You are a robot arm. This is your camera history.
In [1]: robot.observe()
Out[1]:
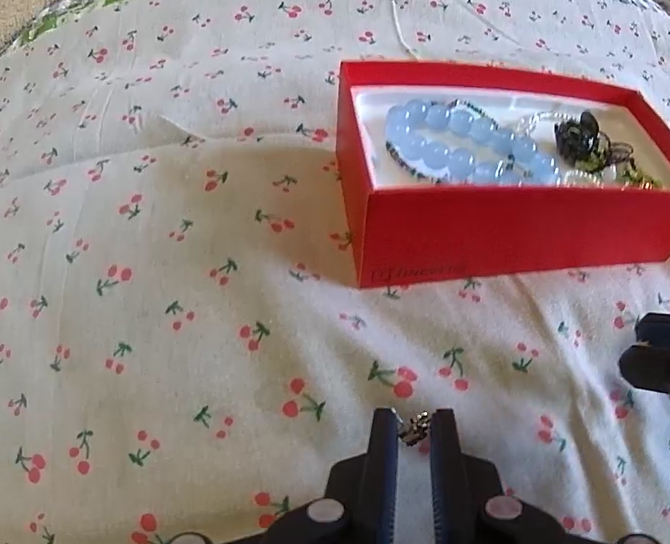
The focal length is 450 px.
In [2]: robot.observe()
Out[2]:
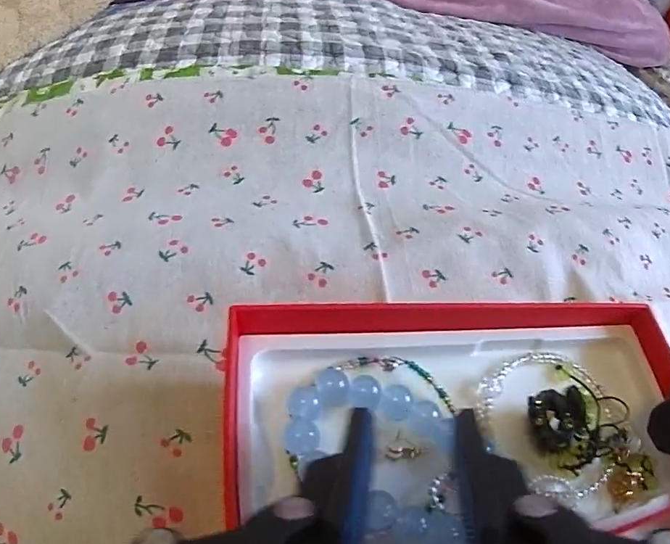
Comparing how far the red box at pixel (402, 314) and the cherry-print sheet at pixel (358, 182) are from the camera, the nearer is the red box.
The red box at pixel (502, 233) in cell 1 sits 17 centimetres from the camera.
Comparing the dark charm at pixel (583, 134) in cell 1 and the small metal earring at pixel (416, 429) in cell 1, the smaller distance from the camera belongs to the small metal earring.
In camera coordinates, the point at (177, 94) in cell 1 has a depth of 24 centimetres.
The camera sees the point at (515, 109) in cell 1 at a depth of 21 centimetres.
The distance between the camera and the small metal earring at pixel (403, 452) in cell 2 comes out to 14 centimetres.
